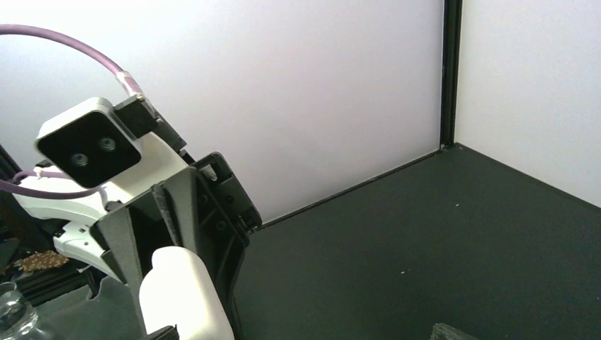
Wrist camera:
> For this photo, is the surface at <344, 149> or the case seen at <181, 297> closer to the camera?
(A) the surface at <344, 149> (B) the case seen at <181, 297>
B
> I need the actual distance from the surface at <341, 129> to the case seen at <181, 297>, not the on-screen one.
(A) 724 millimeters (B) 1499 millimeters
A
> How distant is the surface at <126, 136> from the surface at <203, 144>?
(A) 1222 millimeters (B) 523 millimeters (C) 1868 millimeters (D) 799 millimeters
B
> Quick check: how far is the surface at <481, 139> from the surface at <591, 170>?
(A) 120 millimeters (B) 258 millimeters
B
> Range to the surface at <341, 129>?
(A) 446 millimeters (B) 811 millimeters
B
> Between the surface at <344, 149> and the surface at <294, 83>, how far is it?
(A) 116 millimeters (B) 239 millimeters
B
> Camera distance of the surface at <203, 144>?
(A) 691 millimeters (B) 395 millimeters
A
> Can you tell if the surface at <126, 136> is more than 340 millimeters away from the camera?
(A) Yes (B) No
B
